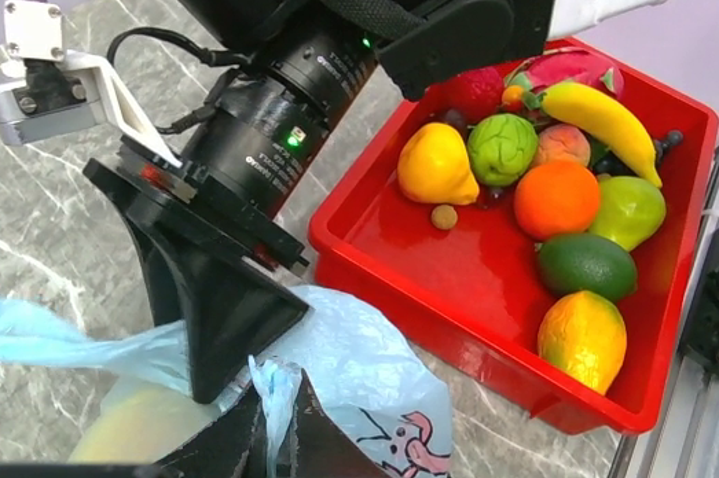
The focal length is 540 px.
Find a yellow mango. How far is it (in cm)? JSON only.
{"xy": [583, 341], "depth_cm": 42.3}
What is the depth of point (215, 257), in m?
0.23
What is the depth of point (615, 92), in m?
0.55
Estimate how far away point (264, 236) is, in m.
0.25
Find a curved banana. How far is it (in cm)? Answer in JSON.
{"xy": [598, 116], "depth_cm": 52.6}
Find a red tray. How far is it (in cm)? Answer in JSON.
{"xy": [474, 290], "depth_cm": 49.9}
